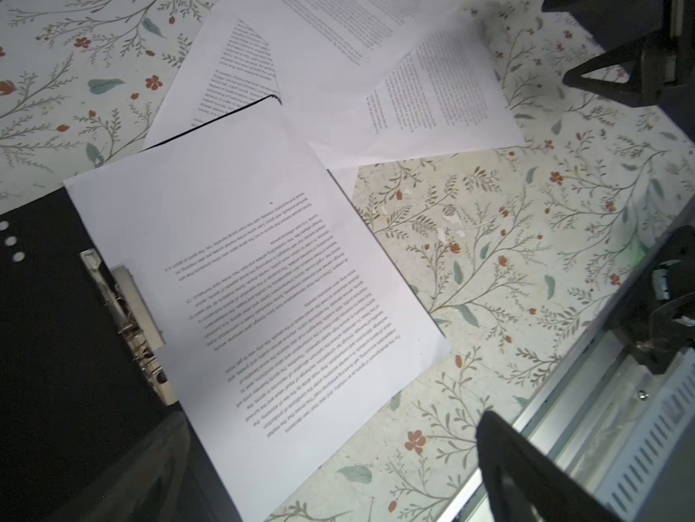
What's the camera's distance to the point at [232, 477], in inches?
8.6 in.
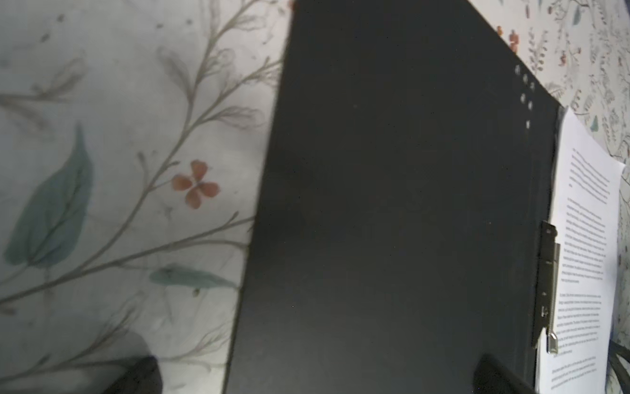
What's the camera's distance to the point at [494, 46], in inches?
8.6 in.
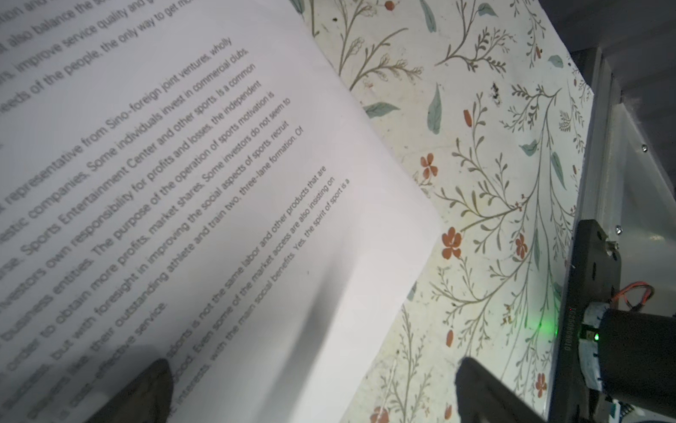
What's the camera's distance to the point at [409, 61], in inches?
7.0 in.
